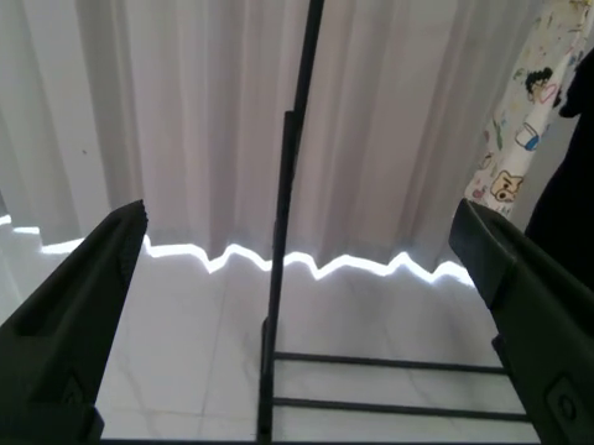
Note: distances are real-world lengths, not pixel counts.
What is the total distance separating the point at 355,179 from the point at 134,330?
2.735 feet

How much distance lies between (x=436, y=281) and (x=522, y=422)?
1.661 feet

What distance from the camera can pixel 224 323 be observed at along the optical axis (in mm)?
1216

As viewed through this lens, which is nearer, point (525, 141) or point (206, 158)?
point (525, 141)

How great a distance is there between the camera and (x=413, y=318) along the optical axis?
1343 mm

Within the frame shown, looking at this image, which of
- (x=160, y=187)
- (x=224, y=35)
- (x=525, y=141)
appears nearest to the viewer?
(x=525, y=141)

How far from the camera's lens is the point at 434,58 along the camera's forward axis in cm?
113.5

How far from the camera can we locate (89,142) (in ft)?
3.940

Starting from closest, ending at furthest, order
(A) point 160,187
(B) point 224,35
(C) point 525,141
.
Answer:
(C) point 525,141 < (B) point 224,35 < (A) point 160,187

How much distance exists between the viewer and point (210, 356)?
1120 millimetres

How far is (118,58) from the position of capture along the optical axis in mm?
1096

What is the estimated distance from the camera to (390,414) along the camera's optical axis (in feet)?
3.502

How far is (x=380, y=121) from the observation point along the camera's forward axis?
4.060ft

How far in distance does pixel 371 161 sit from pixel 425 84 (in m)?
0.273

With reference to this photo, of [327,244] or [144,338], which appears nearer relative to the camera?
[144,338]

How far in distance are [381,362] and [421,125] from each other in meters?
0.717

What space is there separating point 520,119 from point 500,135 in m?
0.042

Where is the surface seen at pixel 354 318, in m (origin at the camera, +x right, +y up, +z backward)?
(0.182, -0.308, -1.309)

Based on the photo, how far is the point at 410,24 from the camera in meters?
1.082

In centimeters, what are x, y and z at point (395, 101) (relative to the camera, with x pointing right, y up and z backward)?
(28.6, 35.4, -120.2)

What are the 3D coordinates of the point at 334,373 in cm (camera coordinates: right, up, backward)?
(10.4, -42.7, -114.0)

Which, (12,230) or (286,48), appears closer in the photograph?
(286,48)

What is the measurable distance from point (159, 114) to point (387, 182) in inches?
29.81
